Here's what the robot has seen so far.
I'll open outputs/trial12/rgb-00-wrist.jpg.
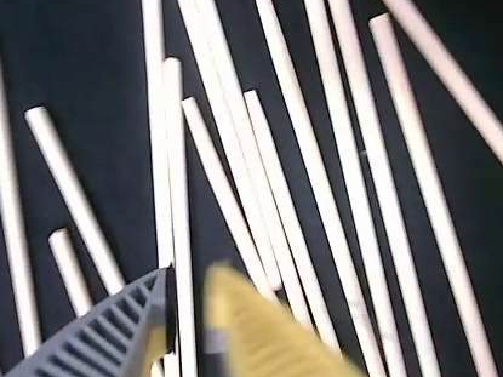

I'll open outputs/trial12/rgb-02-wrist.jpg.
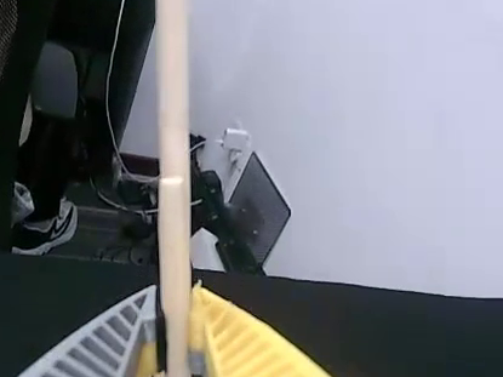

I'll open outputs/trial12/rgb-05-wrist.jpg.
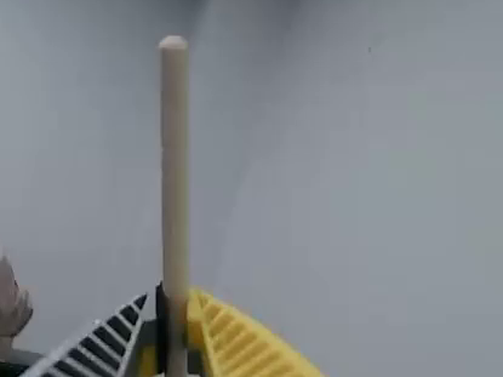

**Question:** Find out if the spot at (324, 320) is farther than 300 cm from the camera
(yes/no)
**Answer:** no

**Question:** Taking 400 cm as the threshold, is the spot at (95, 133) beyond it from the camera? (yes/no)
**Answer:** no

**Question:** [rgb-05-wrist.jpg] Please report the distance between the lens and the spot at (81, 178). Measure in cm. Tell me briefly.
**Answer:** Depth: 187.2 cm.

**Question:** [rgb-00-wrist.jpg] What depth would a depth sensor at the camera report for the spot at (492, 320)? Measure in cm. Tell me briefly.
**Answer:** Somewhere near 19.6 cm.

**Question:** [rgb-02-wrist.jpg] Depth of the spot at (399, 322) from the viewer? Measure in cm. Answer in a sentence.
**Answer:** I'd say 54.1 cm.

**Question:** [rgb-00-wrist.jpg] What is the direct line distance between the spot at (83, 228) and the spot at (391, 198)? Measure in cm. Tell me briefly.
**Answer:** Roughly 10.6 cm.

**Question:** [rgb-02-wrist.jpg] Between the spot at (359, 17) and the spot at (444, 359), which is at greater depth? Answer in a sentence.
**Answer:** It would be the spot at (359, 17).

